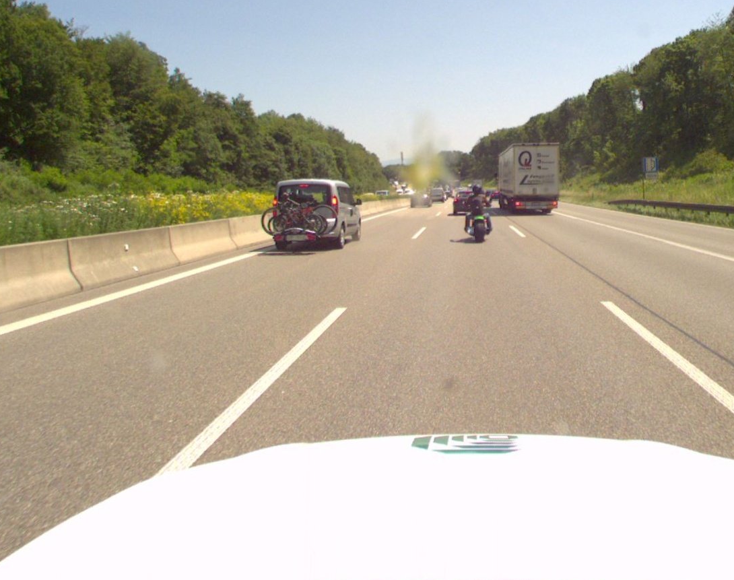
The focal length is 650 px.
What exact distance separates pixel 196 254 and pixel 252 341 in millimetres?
8913

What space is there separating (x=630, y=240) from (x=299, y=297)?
1148 centimetres

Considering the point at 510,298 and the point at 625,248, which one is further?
the point at 625,248

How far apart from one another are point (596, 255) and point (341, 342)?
8811 millimetres

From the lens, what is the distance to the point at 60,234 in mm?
11716

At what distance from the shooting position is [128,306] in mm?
9389

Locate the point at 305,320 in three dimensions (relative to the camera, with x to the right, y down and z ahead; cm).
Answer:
(-66, 32, 794)

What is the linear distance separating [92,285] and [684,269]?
1004 centimetres

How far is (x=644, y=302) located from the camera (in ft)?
26.3

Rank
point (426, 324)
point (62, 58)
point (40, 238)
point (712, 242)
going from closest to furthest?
point (426, 324)
point (40, 238)
point (712, 242)
point (62, 58)

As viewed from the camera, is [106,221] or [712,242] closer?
[106,221]

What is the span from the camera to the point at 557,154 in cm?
3401

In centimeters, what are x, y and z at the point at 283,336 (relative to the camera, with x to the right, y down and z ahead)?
(-81, 44, 711)

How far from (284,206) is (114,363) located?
9.84m

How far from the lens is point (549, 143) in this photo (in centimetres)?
3409

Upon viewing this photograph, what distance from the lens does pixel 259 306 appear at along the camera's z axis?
8954 mm

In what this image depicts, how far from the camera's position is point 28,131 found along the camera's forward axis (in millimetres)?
55177

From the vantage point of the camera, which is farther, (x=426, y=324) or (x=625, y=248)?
(x=625, y=248)

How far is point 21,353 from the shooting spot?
272 inches

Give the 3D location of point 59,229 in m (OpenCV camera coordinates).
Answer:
(-5.01, -1.06, 11.67)

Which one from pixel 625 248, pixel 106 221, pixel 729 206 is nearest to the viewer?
pixel 106 221

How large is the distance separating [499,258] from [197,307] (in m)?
6.98

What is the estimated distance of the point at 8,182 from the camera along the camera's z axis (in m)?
48.6
